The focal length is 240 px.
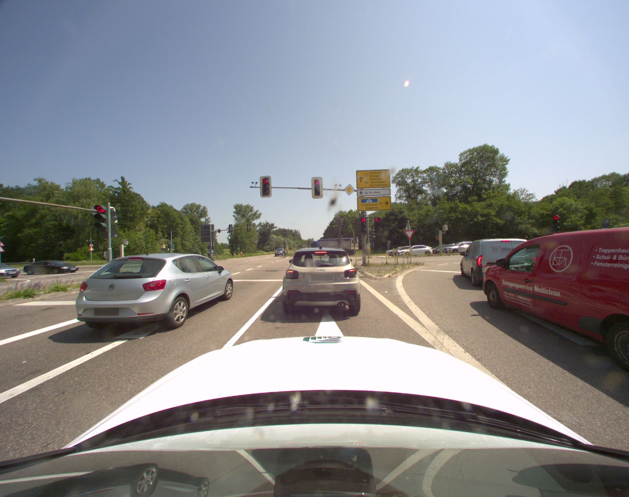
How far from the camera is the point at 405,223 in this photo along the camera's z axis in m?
53.5

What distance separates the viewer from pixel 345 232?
70.2m

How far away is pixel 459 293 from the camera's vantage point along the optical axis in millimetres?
7542

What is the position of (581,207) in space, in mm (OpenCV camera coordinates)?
(50717, -7626, 45438)

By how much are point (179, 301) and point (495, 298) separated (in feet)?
23.1

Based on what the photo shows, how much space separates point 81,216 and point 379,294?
7833cm

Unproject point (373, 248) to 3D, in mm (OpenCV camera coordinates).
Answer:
(13800, 247, 59033)

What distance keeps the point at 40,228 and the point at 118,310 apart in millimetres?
87096

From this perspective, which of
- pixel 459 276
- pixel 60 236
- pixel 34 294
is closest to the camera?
pixel 34 294

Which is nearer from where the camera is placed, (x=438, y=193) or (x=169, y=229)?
(x=438, y=193)

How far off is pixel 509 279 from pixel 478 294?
2621 mm

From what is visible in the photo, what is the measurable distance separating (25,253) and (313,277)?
90.4 m

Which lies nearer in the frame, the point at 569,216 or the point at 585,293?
the point at 585,293

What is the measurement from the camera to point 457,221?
47.2 metres

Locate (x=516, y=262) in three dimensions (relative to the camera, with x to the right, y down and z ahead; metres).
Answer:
(4.41, 0.35, 5.25)

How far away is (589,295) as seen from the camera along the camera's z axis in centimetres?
327

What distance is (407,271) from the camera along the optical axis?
13.7m

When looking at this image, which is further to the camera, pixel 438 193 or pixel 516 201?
pixel 438 193

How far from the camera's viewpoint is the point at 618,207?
55.0m

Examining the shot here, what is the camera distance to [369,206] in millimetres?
16778

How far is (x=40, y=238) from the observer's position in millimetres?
60387

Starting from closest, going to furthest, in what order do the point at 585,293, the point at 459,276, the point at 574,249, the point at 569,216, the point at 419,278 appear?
the point at 585,293 → the point at 574,249 → the point at 419,278 → the point at 459,276 → the point at 569,216

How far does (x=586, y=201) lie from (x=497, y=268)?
236 ft
